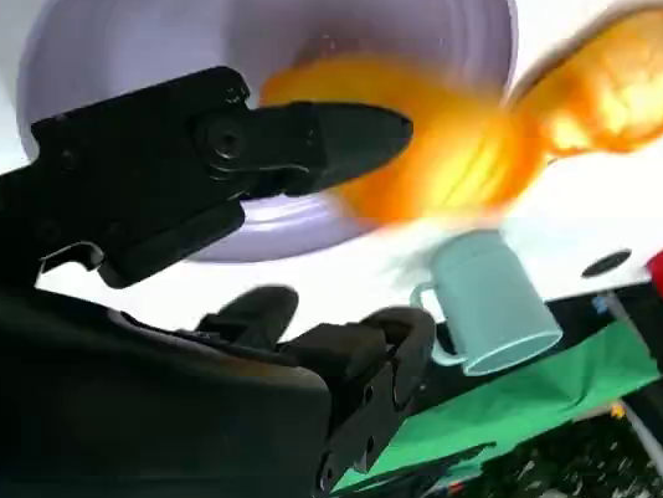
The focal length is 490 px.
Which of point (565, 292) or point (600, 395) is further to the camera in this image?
point (600, 395)

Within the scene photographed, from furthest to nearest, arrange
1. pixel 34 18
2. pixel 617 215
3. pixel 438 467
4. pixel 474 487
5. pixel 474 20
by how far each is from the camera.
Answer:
pixel 474 487, pixel 438 467, pixel 617 215, pixel 474 20, pixel 34 18

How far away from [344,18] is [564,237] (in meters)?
0.337

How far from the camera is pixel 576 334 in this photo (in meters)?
0.878

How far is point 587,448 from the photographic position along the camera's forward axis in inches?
131.27

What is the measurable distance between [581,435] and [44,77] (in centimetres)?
396.9

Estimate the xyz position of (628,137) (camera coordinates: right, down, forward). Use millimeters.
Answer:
(155, -59, 252)

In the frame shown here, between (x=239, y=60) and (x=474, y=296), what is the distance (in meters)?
0.251

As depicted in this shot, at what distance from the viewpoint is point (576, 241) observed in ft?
1.502

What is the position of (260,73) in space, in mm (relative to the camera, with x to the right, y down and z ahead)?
(-30, -73, 205)

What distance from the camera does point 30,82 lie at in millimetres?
177

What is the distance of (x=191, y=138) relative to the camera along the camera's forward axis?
0.264 feet

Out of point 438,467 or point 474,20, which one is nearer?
point 474,20

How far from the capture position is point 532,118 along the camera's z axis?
0.832ft

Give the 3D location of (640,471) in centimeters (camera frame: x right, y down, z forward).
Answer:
(212.1, 153.1, 324.0)

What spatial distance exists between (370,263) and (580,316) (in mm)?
673

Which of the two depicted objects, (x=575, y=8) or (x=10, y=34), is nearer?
(x=10, y=34)

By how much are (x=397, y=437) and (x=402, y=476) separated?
39.5cm

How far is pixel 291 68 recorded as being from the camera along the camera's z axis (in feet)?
0.674

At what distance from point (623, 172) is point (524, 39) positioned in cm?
19.2

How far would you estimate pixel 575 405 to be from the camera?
2.785 feet

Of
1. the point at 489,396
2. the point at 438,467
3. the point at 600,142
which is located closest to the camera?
the point at 600,142

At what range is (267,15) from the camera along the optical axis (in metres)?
0.184
